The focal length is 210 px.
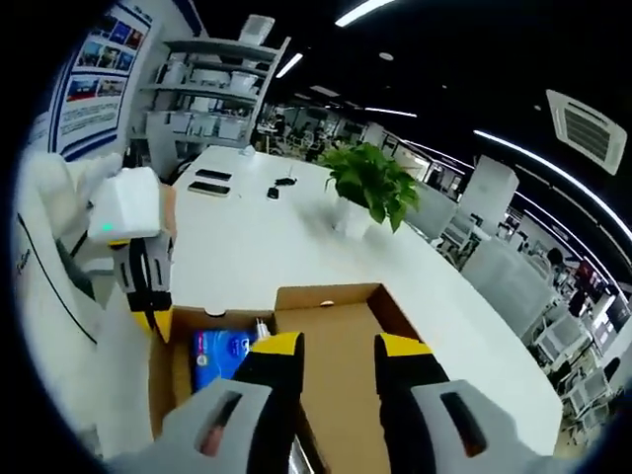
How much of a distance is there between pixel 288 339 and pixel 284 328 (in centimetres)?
17.5

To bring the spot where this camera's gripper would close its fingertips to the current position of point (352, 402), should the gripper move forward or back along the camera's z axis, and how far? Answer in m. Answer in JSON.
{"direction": "forward", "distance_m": 0.061}

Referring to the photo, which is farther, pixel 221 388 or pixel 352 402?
pixel 352 402

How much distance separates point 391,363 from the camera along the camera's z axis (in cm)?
7.5

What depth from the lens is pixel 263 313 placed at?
0.816 feet

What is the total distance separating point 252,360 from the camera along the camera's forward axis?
76 mm

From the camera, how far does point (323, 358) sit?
0.772 feet

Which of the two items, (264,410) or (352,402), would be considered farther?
(352,402)

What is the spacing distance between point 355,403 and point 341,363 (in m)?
0.060

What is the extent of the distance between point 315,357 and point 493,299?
0.918 meters

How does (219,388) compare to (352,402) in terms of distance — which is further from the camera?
(352,402)

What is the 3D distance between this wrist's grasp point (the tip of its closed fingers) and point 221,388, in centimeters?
9.2

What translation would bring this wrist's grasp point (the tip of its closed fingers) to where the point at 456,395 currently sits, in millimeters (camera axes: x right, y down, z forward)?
(30, -4, -83)

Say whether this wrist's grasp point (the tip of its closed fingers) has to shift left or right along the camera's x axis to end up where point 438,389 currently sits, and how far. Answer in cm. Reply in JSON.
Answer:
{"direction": "right", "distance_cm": 2.3}

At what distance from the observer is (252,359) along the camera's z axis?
7.7 cm

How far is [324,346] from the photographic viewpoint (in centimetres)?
25.4

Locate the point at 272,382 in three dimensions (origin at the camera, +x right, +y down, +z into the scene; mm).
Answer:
(-23, 55, 64)

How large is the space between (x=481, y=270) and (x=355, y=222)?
0.711 metres

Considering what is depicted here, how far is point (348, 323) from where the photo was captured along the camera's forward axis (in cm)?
31.2

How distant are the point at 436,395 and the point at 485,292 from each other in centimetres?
102.2

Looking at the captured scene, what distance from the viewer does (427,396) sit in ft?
0.154

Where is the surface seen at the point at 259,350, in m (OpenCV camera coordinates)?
(-0.036, 0.053, 0.086)

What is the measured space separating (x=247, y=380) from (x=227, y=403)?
0.053ft

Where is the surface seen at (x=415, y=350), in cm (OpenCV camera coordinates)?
(3.8, 5.1, 8.2)

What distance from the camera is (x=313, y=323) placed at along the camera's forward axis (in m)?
0.286
